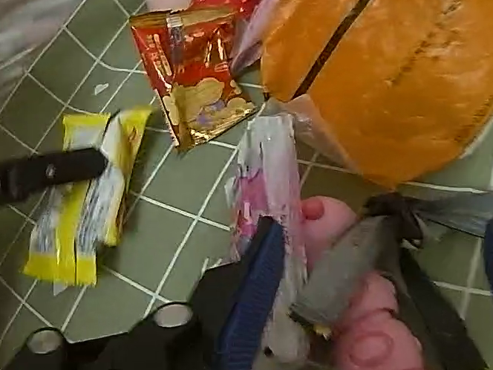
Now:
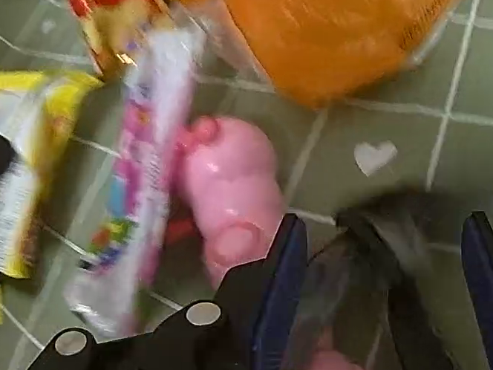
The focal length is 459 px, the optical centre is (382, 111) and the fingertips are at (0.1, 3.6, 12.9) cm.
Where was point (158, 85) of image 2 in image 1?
[262, 163]
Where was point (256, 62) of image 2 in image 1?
[341, 150]
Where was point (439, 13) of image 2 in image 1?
[488, 116]
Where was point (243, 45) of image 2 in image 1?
[330, 136]
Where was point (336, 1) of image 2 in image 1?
[407, 104]
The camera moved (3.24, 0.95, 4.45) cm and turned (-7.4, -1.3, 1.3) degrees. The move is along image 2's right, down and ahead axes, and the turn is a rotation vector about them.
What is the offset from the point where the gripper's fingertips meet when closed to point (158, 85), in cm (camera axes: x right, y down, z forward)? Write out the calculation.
Match in image 1: (262, 163)
Lens distortion: too large to triangulate
Depth by eye ≈ 13.8 cm
Right of the camera ≈ -7.4 cm
Down from the camera ≈ -0.9 cm
From the fingertips = (right, down, depth) - fingertips = (-7.4, -0.9, 13.8) - (0.1, 3.6, 12.9) = (-7.5, -4.5, 0.9) cm
Would closing now pinch that exact spot? no
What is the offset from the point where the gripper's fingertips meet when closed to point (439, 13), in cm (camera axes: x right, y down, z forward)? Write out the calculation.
Match in image 1: (488, 116)
Lens distortion: small
Without the rotation = (488, 116) rotated by (7.4, 1.3, -1.3) degrees = (499, 54)
Disparity in x = 499 - 439 = 60 px
Pixels from centre = 499 - 382 = 117 px
Depth = (focal length × move right - pixels from centre × move ahead) / disparity = (459 × 3.24 - 117 × 4.45) / 60 = (1487.16 - 520.65) / 60 = 966.51 / 60 = 16.1 cm
Right of the camera = (x - centre x) × depth / focal length = (439 - 382) × 16.1 / 459 = 2.0 cm
Down from the camera = (y - centre y) × depth / focal length = (13 - 111) × 16.1 / 459 = -3.4 cm
From the fingertips = (right, down, depth) - fingertips = (2.0, -3.4, 16.1) - (0.1, 3.6, 12.9) = (1.9, -7.0, 3.2) cm
Would closing now pinch that exact spot? no
